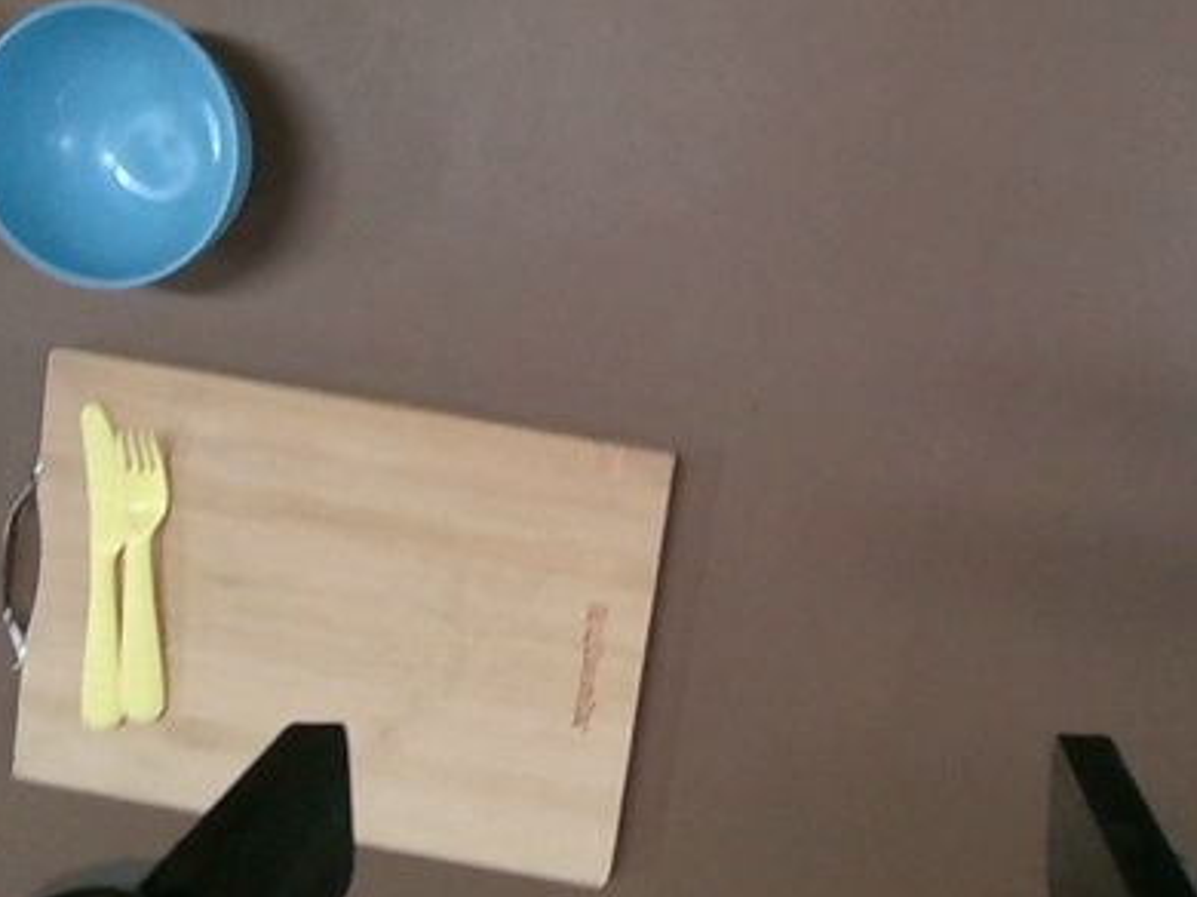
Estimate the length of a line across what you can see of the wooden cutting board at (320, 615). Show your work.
Real size ≈ 32.2 cm
Opposite edges: (41, 567), (640, 671)
Size in the image = √((640 − 41)² + (671 − 567)²) = 608 px
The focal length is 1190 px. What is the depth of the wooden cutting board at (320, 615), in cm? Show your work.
Distance from the camera = focal length × real size ÷ size in the image = 1190 × 32.2 ÷ 608 = 63.0 cm
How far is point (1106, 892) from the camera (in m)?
0.124
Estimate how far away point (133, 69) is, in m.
0.579
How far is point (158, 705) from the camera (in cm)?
62.7
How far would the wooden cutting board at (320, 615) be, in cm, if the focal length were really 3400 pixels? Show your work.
Distance from the camera = focal length × real size ÷ size in the image = 3400 × 32.2 ÷ 608 = 180.1 cm
